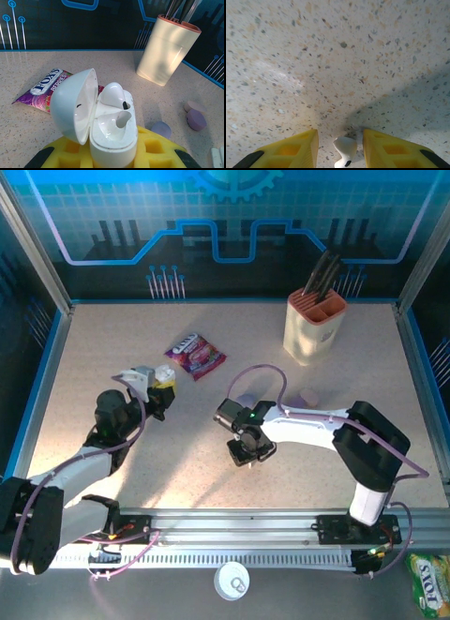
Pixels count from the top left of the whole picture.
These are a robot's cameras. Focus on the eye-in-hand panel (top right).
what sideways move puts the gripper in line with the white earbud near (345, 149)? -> right: 3 mm
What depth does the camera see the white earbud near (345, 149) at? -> around 92 mm
